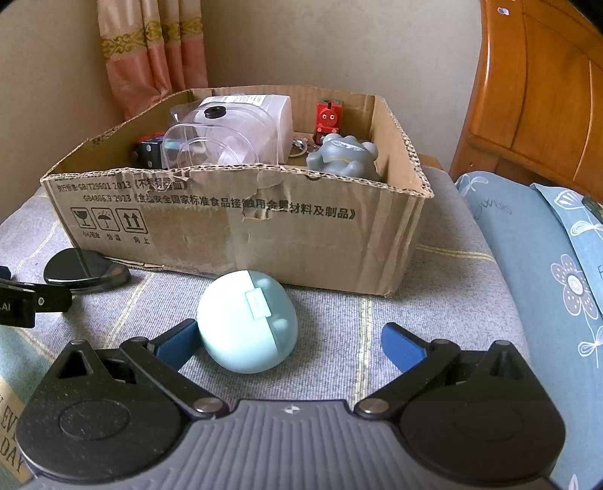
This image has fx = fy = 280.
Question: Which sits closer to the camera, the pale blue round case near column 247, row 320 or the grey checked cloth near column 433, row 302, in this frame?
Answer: pale blue round case

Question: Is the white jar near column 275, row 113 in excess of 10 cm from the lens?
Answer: Yes.

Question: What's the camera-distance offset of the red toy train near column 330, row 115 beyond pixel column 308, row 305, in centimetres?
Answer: 10.4

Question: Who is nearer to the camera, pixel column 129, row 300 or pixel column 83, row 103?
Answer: pixel column 129, row 300

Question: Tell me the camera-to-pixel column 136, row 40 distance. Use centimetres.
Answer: 39.3

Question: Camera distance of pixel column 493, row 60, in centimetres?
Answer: 38.7

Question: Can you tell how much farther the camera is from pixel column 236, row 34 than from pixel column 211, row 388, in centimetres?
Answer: 50.9

